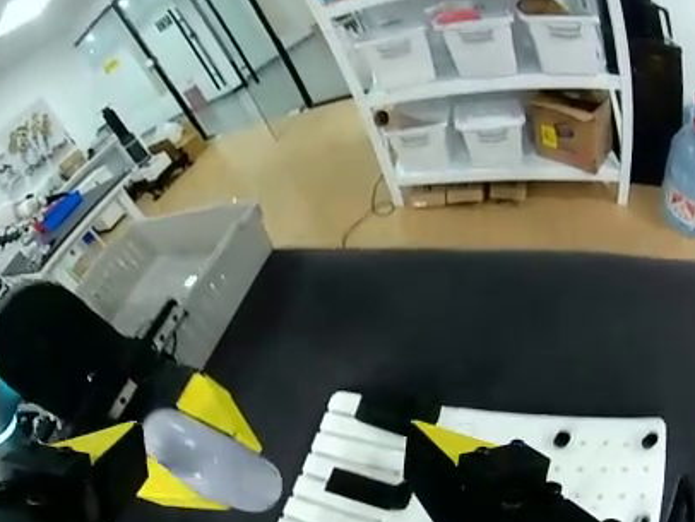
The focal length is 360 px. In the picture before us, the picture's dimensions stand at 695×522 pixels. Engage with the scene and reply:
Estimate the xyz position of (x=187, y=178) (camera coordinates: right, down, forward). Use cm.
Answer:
(-162.9, -89.7, 345.7)

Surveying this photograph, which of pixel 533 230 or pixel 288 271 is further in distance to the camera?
pixel 533 230

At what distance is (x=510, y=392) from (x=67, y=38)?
5.508 m

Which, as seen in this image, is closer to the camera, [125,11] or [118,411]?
[118,411]

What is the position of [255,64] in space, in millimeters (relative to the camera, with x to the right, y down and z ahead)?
(-856, -2082, 3294)

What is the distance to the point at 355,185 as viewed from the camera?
2109 mm

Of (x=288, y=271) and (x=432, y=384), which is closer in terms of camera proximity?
(x=432, y=384)

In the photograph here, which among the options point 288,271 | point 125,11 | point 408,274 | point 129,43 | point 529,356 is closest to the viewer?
point 529,356

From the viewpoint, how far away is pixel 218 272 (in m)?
0.409

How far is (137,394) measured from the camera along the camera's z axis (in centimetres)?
16.5

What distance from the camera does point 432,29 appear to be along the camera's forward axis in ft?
3.887

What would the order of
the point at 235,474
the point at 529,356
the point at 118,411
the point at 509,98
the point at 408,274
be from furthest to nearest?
the point at 509,98 → the point at 408,274 → the point at 529,356 → the point at 118,411 → the point at 235,474

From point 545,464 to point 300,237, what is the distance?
1.894 m

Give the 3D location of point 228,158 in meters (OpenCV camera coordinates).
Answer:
(-1.140, -1.043, 3.360)

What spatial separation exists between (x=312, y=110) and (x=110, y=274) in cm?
330.5

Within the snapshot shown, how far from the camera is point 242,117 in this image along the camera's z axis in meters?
3.887

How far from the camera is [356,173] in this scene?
7.254ft

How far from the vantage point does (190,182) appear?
10.858ft

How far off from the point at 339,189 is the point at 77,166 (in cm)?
346.8

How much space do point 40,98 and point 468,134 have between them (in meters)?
4.571

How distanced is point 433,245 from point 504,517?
153.2 centimetres

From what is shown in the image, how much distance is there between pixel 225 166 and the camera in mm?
3196

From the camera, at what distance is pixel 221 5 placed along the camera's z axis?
9.244ft
